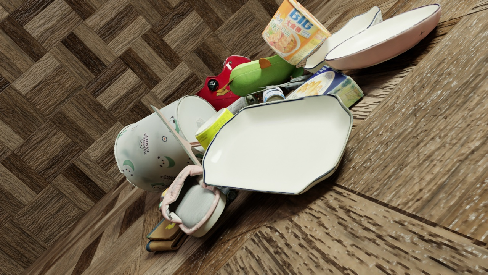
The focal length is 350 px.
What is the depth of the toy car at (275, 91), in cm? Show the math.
Edges: (257, 91), (289, 84)
Real size: about 9.8 cm
Size in the image = sqrt((289 - 257)^2 + (91 - 84)^2) = 33 px
Depth = focal length * real size / size in the image = 350 * 9.8 / 33 = 103.9 cm
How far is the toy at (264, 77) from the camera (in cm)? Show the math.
Edges: (217, 94), (302, 67)
Real size: about 24.5 cm
Size in the image = sqrt((302 - 217)^2 + (94 - 67)^2) = 89 px
Depth = focal length * real size / size in the image = 350 * 24.5 / 89 = 96.3 cm
